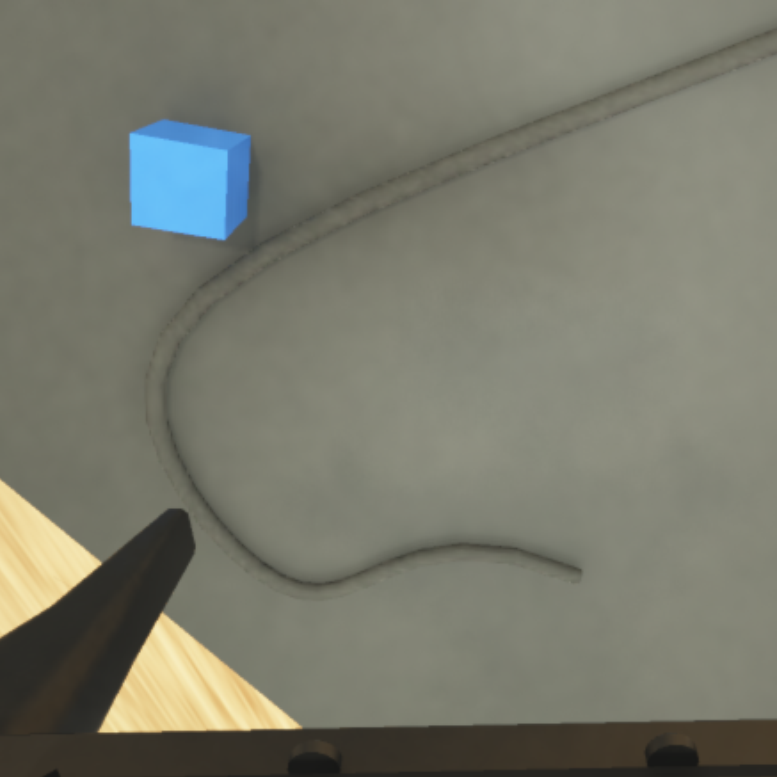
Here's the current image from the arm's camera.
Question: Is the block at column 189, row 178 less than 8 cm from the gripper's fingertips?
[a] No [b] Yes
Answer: [a]

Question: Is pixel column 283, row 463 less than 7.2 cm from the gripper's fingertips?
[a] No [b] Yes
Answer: [a]

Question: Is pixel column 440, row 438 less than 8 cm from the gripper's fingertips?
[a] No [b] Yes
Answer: [a]

